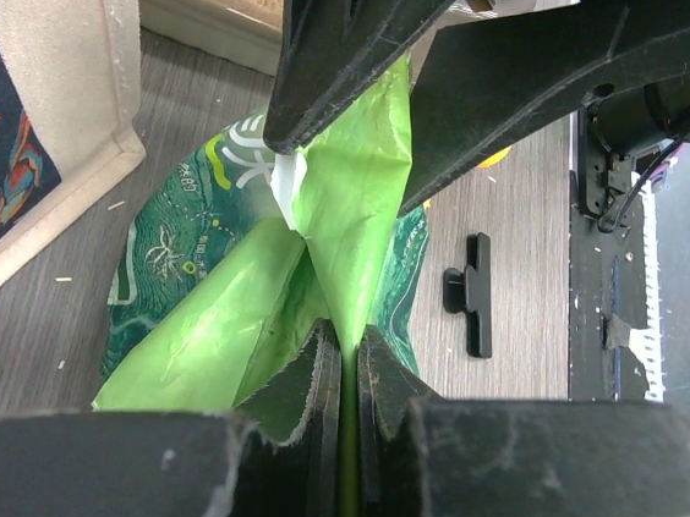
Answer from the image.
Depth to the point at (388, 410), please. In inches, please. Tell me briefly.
Close to 3.1 in.
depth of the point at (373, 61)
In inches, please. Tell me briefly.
Roughly 4.7 in from the viewpoint.
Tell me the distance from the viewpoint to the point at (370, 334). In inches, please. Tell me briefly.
Around 4.9 in.
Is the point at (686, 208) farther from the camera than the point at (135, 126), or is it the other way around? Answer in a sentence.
That would be the point at (686, 208).
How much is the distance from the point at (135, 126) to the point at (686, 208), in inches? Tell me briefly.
Around 22.7 in, point to point.
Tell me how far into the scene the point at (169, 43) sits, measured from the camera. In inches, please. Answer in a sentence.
The point at (169, 43) sits about 12.6 in away.
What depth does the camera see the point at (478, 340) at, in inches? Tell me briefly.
14.4 in, roughly.
